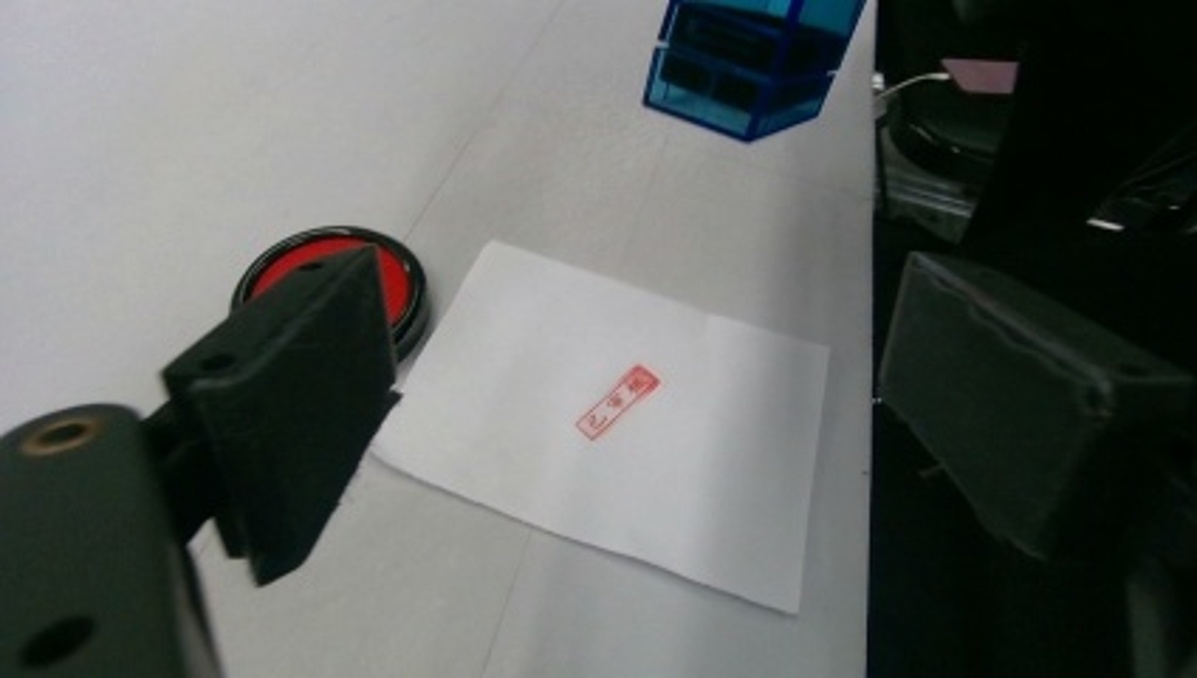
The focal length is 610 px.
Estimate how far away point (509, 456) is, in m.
0.207
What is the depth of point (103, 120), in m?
0.282
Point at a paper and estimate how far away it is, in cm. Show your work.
Location: (608, 411)
Endpoints: (426, 348), (812, 482)
Span in the image = sqrt((812 - 426)^2 + (482 - 348)^2) = 409 px
True span: about 14.7 cm
Depth = focal length * true span / span in the image = 610 * 14.7 / 409 = 21.9 cm
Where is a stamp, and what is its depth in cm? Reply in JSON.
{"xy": [636, 385], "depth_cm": 22.8}
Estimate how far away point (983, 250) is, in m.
0.309
